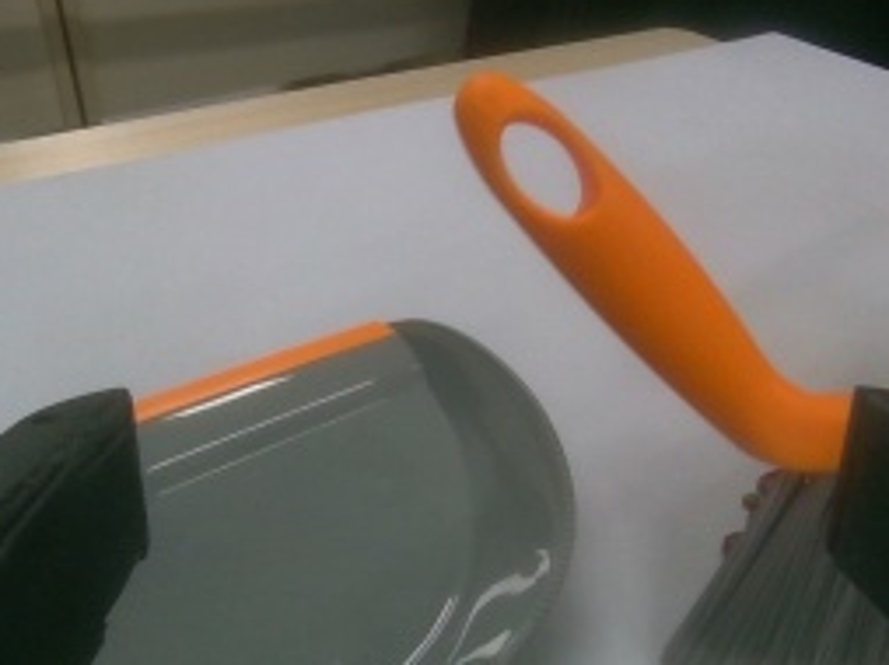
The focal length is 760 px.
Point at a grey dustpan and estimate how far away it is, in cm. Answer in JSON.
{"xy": [341, 593], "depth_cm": 20.1}
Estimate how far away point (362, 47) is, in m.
1.63
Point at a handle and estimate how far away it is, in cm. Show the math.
Location: (617, 253)
Endpoints: (607, 319), (680, 244)
Size in pixels = sqrt((680 - 607)**2 + (319 - 244)**2) = 105 px
Physical size ~ 2.2 cm
Distance = focal length * physical size / size in pixels = 760 * 2.2 / 105 = 15.9 cm
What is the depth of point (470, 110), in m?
0.16
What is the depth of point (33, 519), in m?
0.07
